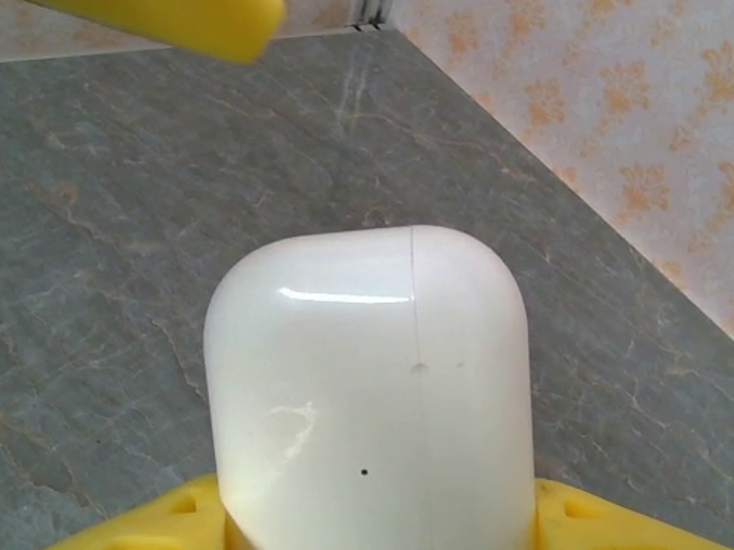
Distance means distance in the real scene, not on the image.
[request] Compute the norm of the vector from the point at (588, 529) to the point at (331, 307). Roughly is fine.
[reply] 4 centimeters.
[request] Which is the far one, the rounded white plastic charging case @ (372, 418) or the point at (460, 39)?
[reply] The point at (460, 39).
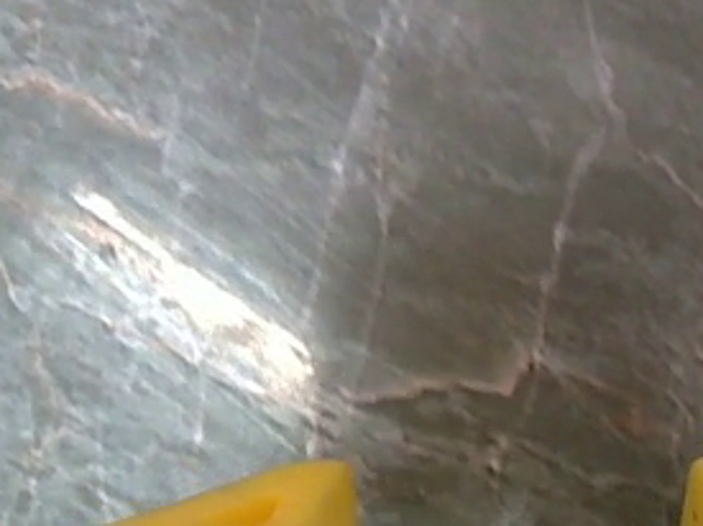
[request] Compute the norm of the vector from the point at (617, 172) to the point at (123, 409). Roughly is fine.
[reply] 6 centimeters.
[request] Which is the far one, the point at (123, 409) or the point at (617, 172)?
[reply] The point at (123, 409).
